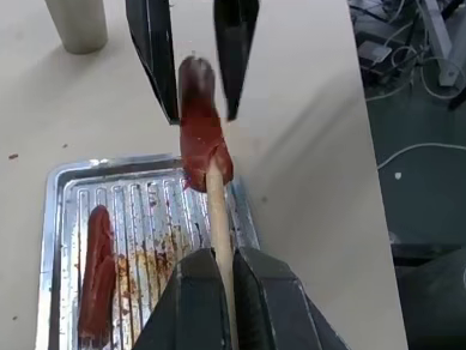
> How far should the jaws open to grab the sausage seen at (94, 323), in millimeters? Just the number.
18
